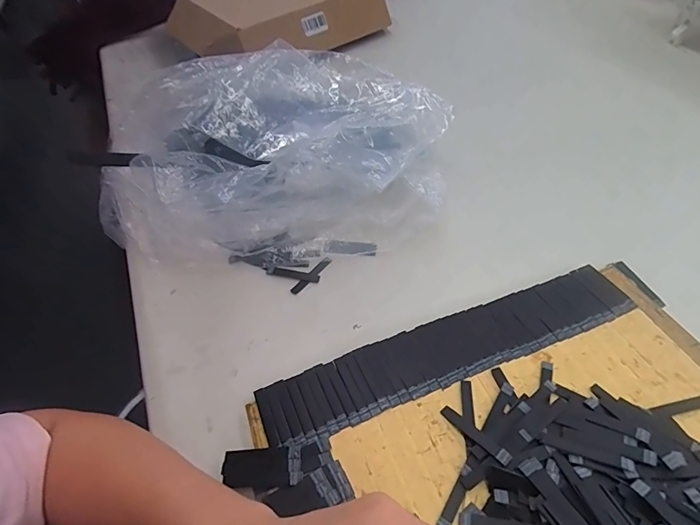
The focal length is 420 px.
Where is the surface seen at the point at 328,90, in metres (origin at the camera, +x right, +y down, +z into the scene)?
(-0.031, -0.248, 0.601)

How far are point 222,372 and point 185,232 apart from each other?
0.17 meters

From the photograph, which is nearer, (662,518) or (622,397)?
(662,518)

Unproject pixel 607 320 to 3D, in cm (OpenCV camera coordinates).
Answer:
(24.1, 5.4, 38.9)

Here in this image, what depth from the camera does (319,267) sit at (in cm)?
46.8

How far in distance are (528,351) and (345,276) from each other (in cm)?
19.4

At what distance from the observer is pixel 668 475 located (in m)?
0.29

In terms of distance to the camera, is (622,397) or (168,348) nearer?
(622,397)

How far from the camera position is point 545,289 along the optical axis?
41.4 centimetres

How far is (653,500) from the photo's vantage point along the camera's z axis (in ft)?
0.89

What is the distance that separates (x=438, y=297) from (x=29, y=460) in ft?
1.17

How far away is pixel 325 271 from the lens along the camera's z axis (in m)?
0.46

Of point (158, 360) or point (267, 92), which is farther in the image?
point (267, 92)

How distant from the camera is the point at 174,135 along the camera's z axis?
2.002ft

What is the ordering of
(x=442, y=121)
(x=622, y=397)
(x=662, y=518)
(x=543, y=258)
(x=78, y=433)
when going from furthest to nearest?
(x=442, y=121) > (x=543, y=258) > (x=622, y=397) > (x=78, y=433) > (x=662, y=518)

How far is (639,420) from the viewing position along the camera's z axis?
315 mm

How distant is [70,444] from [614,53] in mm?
970

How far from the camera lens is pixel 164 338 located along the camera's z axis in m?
0.42

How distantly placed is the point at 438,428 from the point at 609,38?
0.85 m

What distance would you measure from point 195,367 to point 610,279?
421mm

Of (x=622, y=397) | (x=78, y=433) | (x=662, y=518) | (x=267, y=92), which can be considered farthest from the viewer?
(x=267, y=92)

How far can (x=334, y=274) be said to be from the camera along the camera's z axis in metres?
0.46

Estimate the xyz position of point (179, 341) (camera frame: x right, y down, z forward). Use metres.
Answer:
(-0.170, 0.079, 0.415)
